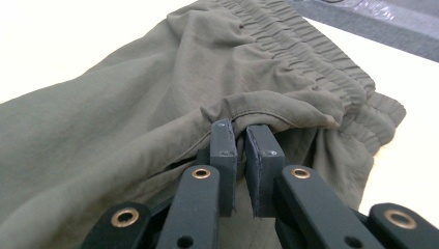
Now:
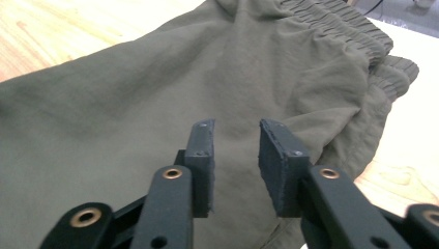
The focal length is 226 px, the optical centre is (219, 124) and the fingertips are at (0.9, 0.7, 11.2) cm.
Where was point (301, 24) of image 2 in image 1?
[264, 53]
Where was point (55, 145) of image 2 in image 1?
out of view
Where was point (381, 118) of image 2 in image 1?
[362, 180]
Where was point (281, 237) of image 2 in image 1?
out of view
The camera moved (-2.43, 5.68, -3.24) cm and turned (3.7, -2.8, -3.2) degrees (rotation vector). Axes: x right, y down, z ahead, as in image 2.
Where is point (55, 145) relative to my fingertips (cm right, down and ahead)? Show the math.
Same point in image 1: out of view, so can't triangulate
Depth by eye ≈ 17.8 cm
Right of the camera = (x - centre x) × depth / focal length = (55 - 219) × 17.8 / 226 = -12.9 cm
Down from the camera = (y - centre y) × depth / focal length = (145 - 124) × 17.8 / 226 = 1.7 cm
Offset = (right, down, depth) - fingertips = (-12.9, 1.7, 17.8) - (0.9, 0.7, 11.2) = (-13.8, 1.0, 6.6) cm
Would closing now pinch that exact spot? no
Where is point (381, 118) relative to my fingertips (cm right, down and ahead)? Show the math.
Same point in image 1: (362, 180)
Lens distortion: small
Corrected for the turn = (362, 180) rotated by (-3.7, 2.8, 3.2) degrees = (377, 207)
Disparity in y = 207 - 118 = 89 px
Pixels from centre = 207 - 124 = 83 px
Depth = (focal length × move down - pixels from centre × move ahead) / disparity = (226 × 5.68 - 83 × (-3.24)) / 89 = (1283.68 - (-268.92)) / 89 = 1552.6 / 89 = 17.4 cm
Right of the camera ≈ 12.7 cm
Down from the camera ≈ -0.4 cm
Offset = (right, down, depth) - fingertips = (12.7, -0.4, 17.4) - (0.9, 0.7, 11.2) = (11.8, -1.1, 6.2) cm
Would closing now pinch that exact spot? no
